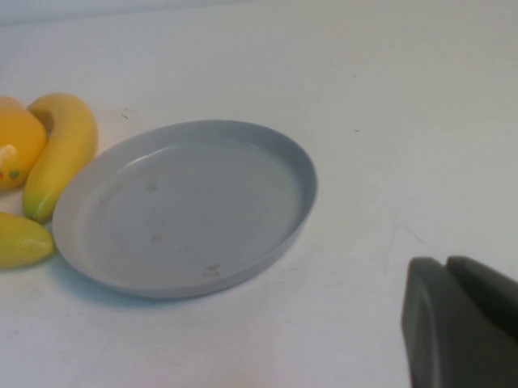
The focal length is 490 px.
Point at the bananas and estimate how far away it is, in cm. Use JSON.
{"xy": [61, 153], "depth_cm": 38.6}
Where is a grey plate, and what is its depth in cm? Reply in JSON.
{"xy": [308, 187], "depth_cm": 36.3}
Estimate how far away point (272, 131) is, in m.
0.406
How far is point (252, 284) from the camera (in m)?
0.303
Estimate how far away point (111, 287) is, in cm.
30.5
